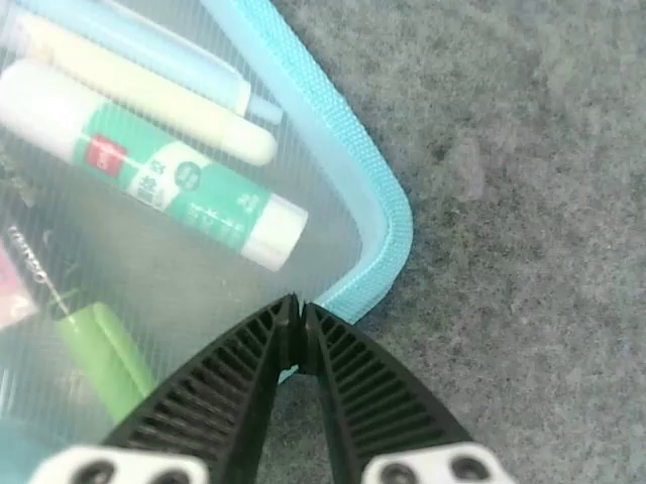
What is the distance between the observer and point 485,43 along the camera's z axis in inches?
6.29

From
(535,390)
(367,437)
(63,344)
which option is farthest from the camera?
(535,390)

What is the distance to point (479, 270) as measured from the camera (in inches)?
5.96

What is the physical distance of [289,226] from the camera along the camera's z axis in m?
0.135

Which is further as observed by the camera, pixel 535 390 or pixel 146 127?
pixel 535 390

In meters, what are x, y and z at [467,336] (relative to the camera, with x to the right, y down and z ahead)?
(0.044, 0.031, 0.148)

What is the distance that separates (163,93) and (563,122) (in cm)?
13.5

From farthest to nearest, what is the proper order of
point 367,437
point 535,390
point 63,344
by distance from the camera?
point 535,390
point 63,344
point 367,437

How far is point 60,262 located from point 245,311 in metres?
0.052

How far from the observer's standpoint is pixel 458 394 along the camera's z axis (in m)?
0.146

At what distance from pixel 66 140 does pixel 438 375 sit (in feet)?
0.426

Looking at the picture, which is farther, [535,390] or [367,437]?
[535,390]

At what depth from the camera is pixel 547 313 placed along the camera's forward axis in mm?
155

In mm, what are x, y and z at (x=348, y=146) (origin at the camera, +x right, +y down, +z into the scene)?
(5, -30, 141)

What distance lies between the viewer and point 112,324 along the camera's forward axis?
126mm

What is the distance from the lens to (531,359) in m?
0.152

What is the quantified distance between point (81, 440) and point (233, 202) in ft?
0.249

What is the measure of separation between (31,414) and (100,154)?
0.237 ft

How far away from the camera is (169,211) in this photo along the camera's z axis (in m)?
0.130

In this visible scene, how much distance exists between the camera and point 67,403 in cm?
12.2

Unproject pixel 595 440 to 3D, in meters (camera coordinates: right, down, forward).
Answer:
(0.088, 0.067, 0.153)

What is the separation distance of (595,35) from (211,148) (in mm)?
146

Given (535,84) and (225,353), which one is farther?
(535,84)
